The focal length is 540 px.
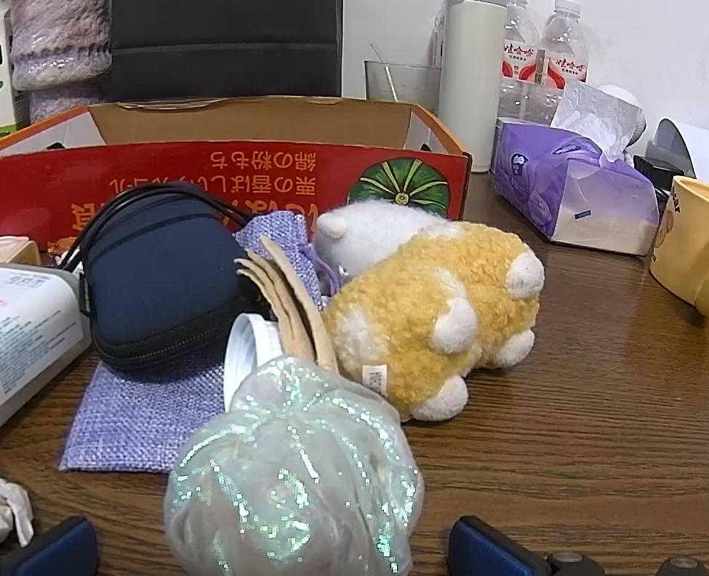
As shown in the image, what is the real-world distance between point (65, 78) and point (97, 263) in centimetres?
44.5

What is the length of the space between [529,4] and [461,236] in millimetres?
540

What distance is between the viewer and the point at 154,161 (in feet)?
0.957

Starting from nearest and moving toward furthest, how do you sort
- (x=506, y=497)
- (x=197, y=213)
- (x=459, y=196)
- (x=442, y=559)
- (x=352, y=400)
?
(x=352, y=400) → (x=442, y=559) → (x=506, y=497) → (x=197, y=213) → (x=459, y=196)

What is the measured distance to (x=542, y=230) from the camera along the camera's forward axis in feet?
1.311

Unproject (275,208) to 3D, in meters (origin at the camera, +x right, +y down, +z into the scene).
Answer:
(-0.044, -0.047, 0.311)

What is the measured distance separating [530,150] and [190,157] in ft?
0.911

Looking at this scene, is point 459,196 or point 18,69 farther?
point 18,69

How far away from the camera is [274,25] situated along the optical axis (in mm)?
524

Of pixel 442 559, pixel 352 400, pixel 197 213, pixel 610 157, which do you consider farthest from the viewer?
pixel 610 157

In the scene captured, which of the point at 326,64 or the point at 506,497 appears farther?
the point at 326,64

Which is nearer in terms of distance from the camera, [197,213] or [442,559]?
[442,559]

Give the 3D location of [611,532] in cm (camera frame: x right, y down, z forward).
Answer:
(9.2, 7.7, 15.8)

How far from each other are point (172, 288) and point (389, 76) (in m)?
0.484

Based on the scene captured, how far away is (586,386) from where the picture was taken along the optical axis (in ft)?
0.765

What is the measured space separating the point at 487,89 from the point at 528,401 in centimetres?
41.0

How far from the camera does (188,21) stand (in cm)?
52.3

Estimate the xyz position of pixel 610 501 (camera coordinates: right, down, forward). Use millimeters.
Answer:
(96, 72, 171)

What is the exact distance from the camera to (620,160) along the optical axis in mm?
378

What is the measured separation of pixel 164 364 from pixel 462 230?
0.131 metres

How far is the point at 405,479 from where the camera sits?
0.342 feet

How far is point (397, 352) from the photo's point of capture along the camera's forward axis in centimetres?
17.7

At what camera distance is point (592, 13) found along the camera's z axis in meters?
0.591
